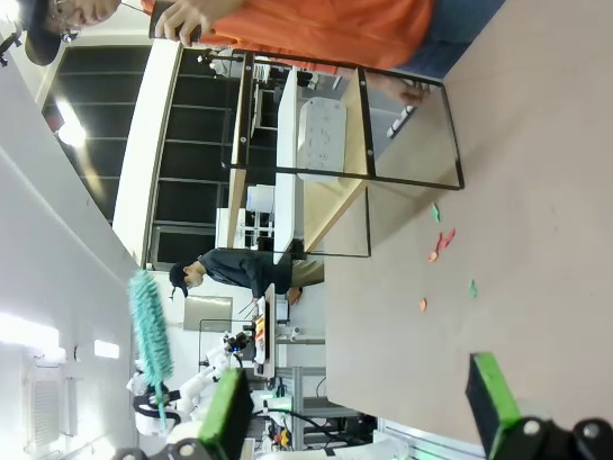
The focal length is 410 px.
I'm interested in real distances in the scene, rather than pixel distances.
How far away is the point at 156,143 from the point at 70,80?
68.88 inches

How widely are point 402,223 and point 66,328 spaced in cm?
352.7

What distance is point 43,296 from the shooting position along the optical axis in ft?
9.093

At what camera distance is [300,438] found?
231.4 centimetres

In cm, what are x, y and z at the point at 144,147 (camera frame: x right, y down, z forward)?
(-214.0, -111.2, 509.9)

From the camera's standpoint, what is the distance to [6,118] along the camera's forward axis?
199.2 cm

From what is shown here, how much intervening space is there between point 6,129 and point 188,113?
140.04 inches

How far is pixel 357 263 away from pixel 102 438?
4.587 metres

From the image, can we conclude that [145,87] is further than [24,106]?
Yes

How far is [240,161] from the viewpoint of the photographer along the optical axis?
0.547 metres

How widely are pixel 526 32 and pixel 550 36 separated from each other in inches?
1.87

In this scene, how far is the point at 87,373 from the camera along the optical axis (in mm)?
3687

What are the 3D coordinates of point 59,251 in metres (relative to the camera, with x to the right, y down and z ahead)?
(-2.118, 0.153, 3.076)

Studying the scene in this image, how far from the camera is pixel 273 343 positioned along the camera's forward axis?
263.0 cm

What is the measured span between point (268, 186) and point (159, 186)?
5.425 feet

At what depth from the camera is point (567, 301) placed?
1.192ft

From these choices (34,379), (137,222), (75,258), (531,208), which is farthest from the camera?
(137,222)

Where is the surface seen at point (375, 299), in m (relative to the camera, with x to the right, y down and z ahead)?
(0.153, 0.154, 0.896)

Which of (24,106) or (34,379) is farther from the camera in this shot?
(34,379)

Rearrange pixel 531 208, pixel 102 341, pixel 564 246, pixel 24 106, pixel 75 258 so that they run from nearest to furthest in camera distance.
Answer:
pixel 564 246 → pixel 531 208 → pixel 24 106 → pixel 75 258 → pixel 102 341

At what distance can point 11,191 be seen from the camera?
221.6 centimetres

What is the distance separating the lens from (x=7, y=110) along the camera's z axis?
1.988 metres

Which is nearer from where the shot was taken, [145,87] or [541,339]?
[541,339]
